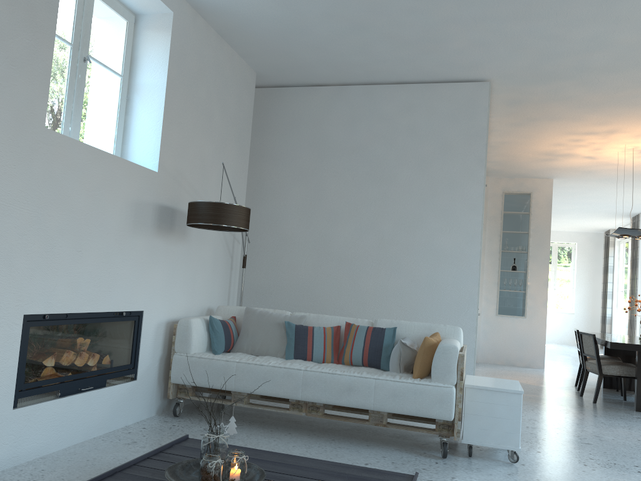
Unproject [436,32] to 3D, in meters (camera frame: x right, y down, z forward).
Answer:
(0.96, -1.77, 4.57)

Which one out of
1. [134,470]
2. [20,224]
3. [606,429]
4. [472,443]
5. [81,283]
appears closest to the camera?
[134,470]

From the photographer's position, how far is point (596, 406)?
611 cm

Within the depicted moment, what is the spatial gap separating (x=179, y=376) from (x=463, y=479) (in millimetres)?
2152

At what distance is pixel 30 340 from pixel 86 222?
77 cm

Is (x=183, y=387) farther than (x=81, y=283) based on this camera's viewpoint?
Yes

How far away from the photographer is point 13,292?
9.49 feet

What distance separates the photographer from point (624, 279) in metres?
14.1

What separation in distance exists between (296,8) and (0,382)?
10.8ft

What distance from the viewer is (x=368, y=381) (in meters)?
3.81

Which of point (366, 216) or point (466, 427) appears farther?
point (366, 216)

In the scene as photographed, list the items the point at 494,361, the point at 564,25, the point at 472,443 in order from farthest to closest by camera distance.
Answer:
1. the point at 494,361
2. the point at 564,25
3. the point at 472,443

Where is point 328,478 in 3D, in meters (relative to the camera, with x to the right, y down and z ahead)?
(0.04, 1.07, 2.56)

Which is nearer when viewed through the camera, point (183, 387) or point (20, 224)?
point (20, 224)

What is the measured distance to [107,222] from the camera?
3589 mm

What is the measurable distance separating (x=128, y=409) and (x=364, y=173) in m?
3.17

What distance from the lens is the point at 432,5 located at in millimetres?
4153

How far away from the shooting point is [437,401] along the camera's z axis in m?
3.67

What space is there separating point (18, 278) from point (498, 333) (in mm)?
8186

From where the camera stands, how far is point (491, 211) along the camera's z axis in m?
9.75

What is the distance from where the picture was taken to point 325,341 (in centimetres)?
440

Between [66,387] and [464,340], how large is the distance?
138 inches

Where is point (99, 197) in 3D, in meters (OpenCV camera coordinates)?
(-1.39, -0.31, 3.50)
